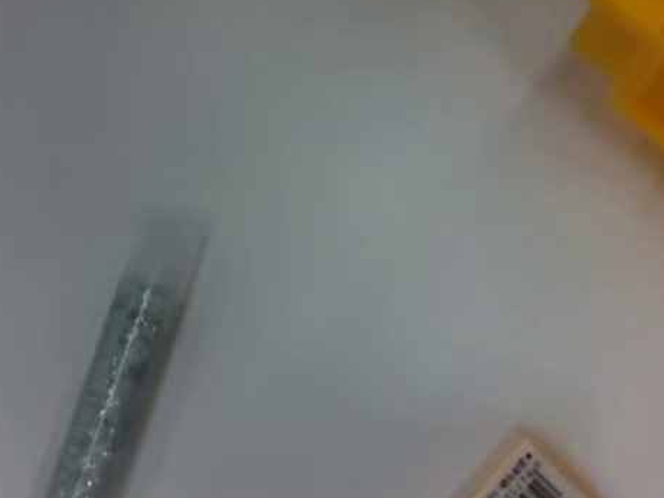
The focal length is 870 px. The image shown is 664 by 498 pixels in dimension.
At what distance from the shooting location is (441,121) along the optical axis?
204 mm

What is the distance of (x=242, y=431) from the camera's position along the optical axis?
0.639 feet

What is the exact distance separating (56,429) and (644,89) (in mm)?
141

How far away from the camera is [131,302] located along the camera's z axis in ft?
0.63

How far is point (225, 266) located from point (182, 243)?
11 millimetres

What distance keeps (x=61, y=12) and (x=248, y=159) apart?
2.25 inches

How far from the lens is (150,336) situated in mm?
192

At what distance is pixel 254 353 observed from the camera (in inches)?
7.75

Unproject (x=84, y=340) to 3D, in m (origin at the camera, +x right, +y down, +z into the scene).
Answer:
(-0.056, 0.020, 0.197)

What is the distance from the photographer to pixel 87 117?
0.665 feet

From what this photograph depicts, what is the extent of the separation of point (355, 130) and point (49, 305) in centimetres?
8.0

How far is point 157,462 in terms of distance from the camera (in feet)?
0.64

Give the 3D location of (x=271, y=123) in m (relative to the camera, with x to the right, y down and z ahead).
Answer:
(-0.014, -0.030, 0.203)

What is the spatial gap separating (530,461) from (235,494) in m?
0.07

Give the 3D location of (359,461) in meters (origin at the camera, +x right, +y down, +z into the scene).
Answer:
(0.006, 0.047, 0.194)

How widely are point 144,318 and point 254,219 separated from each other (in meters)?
0.03

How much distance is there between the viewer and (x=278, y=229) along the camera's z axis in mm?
200

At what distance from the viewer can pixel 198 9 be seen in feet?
0.68
